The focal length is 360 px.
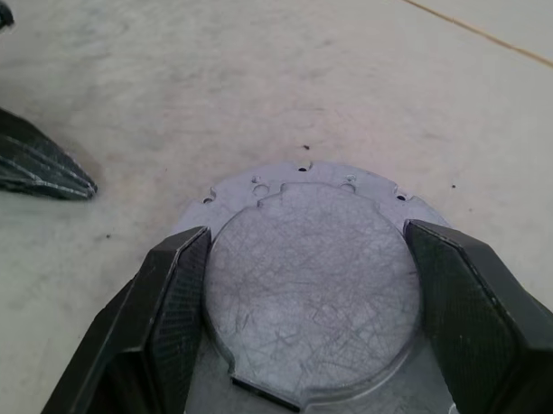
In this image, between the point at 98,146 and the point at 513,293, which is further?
the point at 98,146

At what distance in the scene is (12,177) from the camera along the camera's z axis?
130 millimetres

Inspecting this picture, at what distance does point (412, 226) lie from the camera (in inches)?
3.87

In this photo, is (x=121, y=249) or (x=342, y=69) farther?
(x=342, y=69)

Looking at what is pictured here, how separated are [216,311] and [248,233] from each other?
2.4 centimetres

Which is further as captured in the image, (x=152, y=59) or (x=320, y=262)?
(x=152, y=59)

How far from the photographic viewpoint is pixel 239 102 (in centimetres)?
17.4

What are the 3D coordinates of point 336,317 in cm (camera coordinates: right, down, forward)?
(1.4, 2.7, 8.5)

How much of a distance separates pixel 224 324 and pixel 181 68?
15.5cm

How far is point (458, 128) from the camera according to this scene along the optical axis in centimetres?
15.7

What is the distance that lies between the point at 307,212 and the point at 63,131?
131 mm

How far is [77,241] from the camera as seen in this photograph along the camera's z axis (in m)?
0.13

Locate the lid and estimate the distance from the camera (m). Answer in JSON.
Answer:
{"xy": [310, 280], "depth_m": 0.091}

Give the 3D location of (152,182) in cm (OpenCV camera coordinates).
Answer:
(-5.1, -1.0, 14.5)

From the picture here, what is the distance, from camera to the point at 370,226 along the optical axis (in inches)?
4.00

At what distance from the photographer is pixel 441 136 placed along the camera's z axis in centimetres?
15.4

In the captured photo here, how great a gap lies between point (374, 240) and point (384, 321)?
23mm

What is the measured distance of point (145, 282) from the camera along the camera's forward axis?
0.07 m
